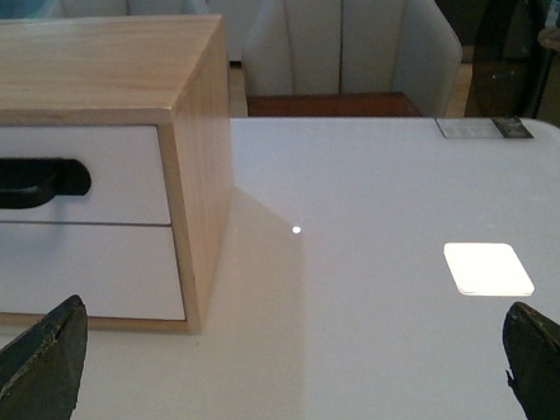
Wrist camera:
Guess how far the point at (128, 210) is from the lens.
=> Looks like 0.369 metres.
Along the viewing direction, how far away is the point at (523, 184)?
=> The point at (523, 184) sits about 0.706 metres away.
Tell me the distance between the camera and the point at (180, 147).
=> Maybe 0.349 metres.
How far does the point at (183, 140) lie from the point of view of this shot?
=> Roughly 0.357 metres.
how far is the point at (128, 210) from the point at (48, 236) in real life
=> Just about 0.074 metres.
What's the distance to the point at (41, 259) from the camera position?
=> Around 0.400 metres.
Give the depth of the point at (178, 198) relative to the camera.
=> It's about 0.362 metres away.
